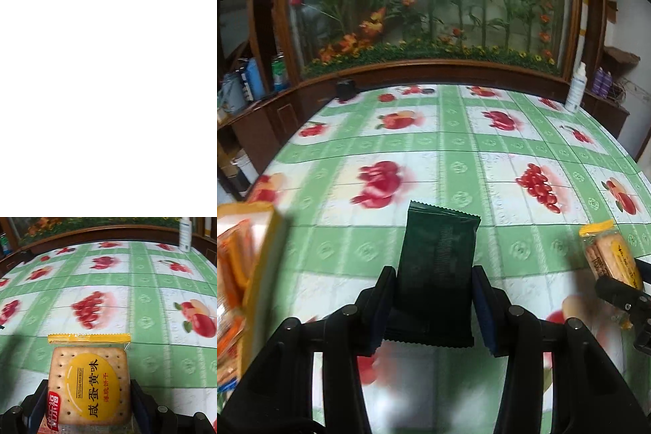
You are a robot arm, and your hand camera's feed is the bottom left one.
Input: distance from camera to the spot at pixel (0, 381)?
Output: ~152 mm
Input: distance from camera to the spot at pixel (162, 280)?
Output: ~277 mm
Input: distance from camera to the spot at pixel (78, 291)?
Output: ~272 mm
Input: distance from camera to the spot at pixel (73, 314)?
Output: ~227 mm
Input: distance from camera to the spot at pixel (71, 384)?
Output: ~95 mm
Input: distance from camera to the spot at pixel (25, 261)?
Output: ~528 mm
